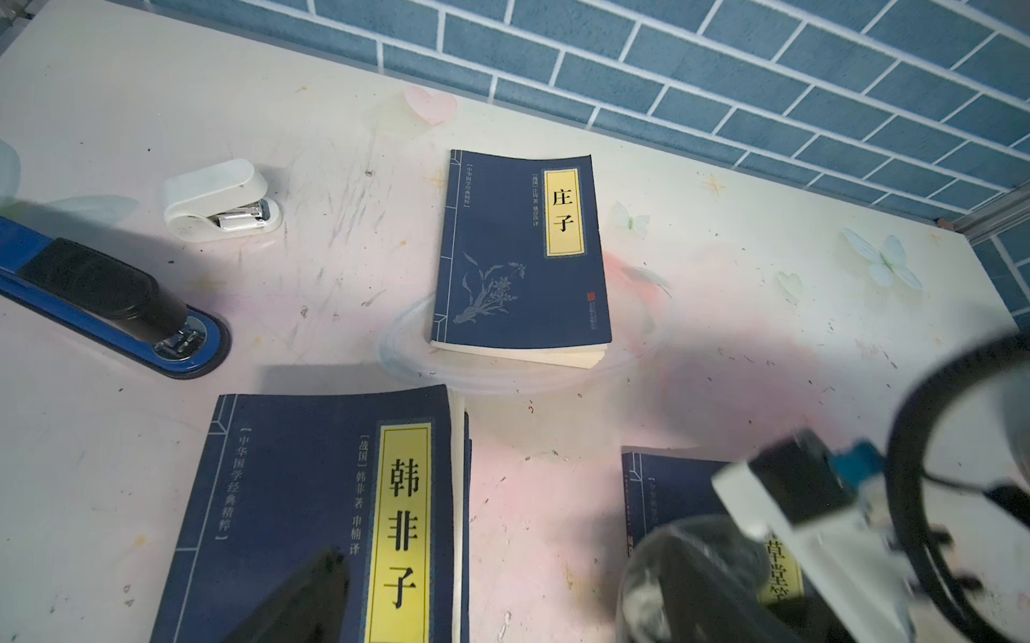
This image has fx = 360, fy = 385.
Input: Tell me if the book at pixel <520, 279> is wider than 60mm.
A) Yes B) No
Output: A) Yes
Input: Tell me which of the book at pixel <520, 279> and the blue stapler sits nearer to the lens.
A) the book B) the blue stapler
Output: B) the blue stapler
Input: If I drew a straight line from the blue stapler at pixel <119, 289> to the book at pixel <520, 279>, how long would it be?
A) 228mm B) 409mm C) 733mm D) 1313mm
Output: A) 228mm
